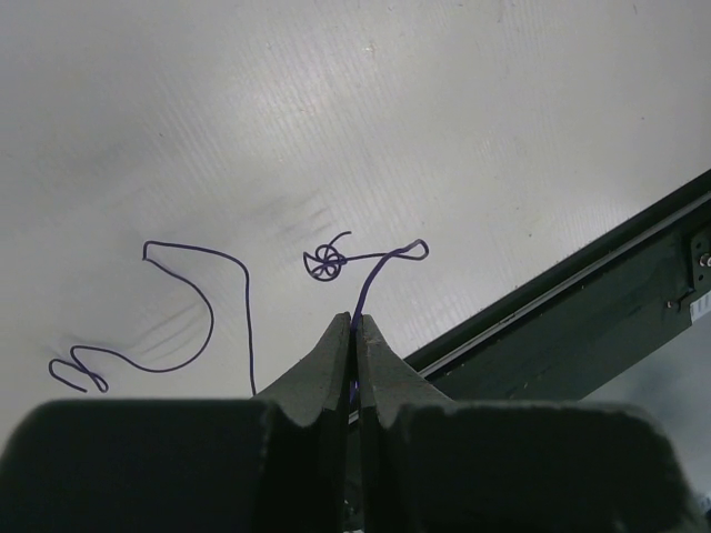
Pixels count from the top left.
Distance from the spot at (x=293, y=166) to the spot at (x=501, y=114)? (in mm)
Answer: 158mm
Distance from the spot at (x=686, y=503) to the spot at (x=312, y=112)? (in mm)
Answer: 277mm
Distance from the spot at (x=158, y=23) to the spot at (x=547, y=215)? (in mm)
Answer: 309mm
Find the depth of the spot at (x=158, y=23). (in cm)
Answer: 23.3cm
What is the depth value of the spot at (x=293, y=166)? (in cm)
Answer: 28.3cm
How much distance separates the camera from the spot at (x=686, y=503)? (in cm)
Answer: 3.0cm
